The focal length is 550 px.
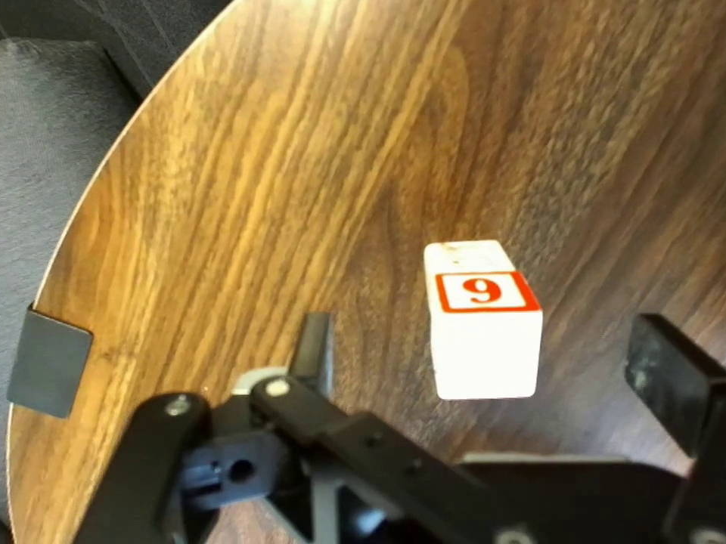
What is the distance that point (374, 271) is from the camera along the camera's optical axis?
22.1cm

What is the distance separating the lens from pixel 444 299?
0.566 ft

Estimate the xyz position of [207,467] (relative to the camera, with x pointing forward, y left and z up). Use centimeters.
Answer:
(10.9, 3.0, -3.8)

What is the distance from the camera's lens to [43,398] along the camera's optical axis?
0.247 metres

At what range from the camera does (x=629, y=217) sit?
21.0 centimetres

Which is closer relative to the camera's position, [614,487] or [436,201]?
[614,487]

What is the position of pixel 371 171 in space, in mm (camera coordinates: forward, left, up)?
(204, -3, 37)

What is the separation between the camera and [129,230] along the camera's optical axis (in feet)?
0.706

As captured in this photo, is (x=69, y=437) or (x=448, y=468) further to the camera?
(x=69, y=437)

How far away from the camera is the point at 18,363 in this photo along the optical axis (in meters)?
0.240

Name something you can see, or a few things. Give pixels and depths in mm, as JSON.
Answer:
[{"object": "top block", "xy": [485, 354], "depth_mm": 167}, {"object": "bottom block", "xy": [466, 255], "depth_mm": 201}]

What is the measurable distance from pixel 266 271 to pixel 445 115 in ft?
0.299

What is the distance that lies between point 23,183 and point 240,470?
2.986 ft

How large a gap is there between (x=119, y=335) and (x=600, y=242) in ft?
0.654

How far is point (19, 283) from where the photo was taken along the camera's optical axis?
36.22 inches

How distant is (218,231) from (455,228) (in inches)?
3.59

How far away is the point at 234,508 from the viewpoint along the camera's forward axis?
275mm

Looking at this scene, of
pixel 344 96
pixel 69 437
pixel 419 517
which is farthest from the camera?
pixel 69 437
